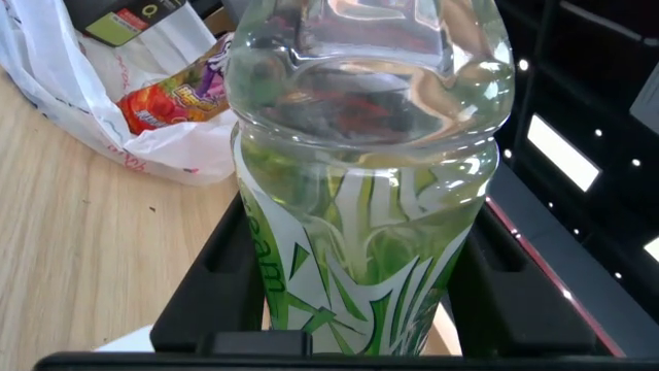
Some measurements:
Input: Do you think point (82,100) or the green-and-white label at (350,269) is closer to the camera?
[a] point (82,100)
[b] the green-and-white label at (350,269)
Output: b
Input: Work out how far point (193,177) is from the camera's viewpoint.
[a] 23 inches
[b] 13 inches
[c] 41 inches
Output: b
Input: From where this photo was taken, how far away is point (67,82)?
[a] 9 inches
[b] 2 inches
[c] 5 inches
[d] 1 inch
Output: a
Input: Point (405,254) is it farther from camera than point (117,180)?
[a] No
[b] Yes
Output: a
